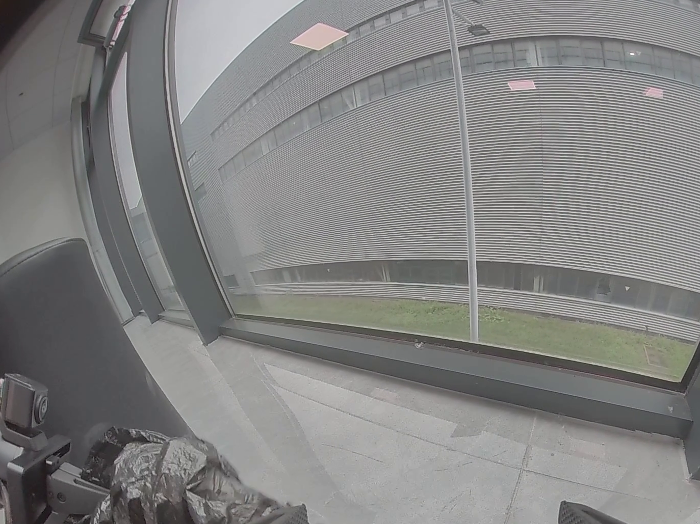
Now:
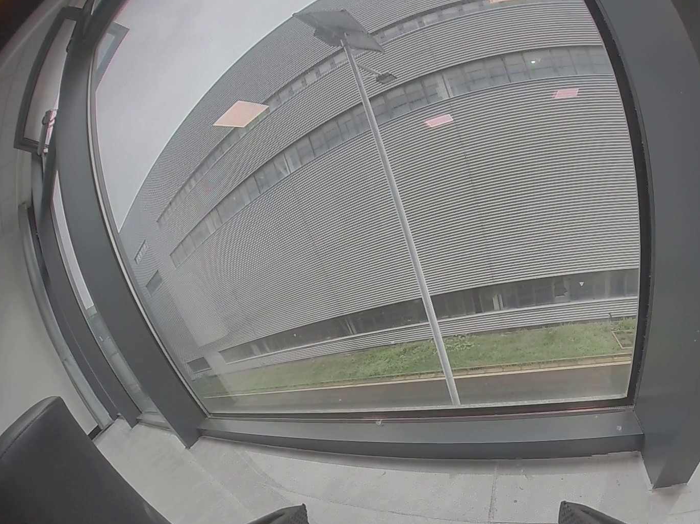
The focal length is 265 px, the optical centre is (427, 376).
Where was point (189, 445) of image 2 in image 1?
[207, 342]
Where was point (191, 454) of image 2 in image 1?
[207, 351]
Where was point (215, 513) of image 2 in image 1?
[220, 408]
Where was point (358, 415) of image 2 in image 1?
[395, 336]
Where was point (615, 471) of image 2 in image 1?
[655, 451]
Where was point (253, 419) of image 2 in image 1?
[279, 324]
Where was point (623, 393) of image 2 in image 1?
[678, 378]
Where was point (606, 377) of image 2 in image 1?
[667, 354]
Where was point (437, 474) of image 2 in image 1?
[472, 410]
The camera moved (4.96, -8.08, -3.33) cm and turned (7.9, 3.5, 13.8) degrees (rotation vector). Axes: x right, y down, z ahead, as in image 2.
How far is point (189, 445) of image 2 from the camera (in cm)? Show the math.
Same point in image 1: (207, 342)
Lens distortion: too large to triangulate
Depth ≈ 82.9 cm
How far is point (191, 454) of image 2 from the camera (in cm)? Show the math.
Same point in image 1: (207, 351)
Lens distortion: too large to triangulate
Depth ≈ 78.6 cm
